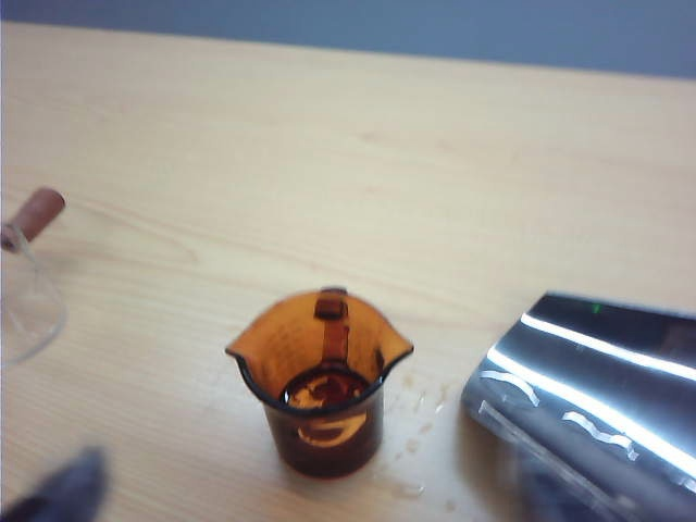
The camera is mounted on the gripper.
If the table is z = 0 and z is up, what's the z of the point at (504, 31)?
~3.5 cm
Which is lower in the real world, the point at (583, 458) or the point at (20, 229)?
the point at (583, 458)
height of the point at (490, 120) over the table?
~0.0 cm
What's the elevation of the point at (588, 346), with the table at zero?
~2.1 cm
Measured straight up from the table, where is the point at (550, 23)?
~4.5 cm
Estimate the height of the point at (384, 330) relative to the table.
~5.8 cm
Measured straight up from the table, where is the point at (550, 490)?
~0.0 cm
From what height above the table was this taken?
~21.0 cm
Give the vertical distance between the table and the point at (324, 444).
~3.1 cm
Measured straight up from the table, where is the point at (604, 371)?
~1.9 cm
